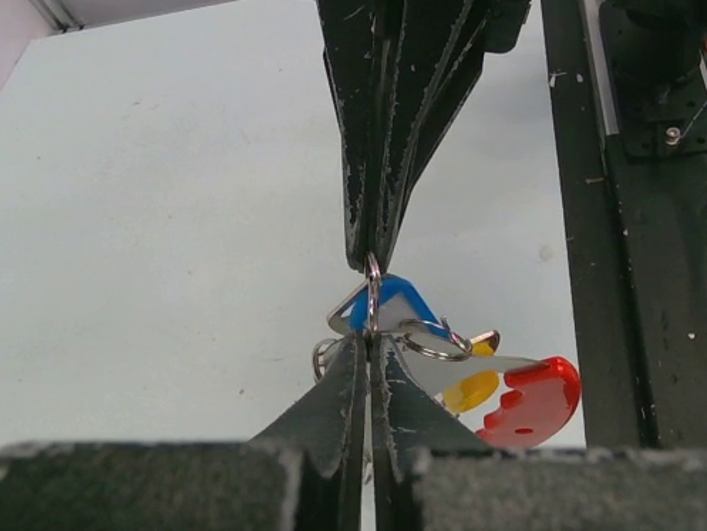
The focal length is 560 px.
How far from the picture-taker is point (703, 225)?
399 millimetres

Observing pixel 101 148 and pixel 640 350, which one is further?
pixel 101 148

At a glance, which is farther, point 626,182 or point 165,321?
point 165,321

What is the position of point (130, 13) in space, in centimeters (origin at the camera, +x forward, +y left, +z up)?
(87.8, 34.5, 39.0)

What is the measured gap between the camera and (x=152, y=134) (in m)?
0.635

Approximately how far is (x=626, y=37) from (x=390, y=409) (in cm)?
46.9

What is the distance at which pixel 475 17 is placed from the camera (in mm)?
158

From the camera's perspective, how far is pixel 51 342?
0.510 m

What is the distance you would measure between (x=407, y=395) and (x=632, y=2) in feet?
1.368

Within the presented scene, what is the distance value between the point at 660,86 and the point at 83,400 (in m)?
0.551

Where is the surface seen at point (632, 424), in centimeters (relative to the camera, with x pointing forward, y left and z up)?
(34.7, -18.0, -10.3)

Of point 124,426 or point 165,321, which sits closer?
point 124,426

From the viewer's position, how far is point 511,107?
51.8 centimetres

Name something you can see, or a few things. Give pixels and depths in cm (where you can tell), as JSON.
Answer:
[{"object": "keyring", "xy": [529, 397]}, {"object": "blue-tagged key", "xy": [391, 302], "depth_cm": 17.4}]

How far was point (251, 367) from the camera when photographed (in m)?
0.441

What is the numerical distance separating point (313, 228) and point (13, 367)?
0.979 feet

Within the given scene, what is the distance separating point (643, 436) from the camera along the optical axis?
342mm

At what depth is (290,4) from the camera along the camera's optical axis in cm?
70.3
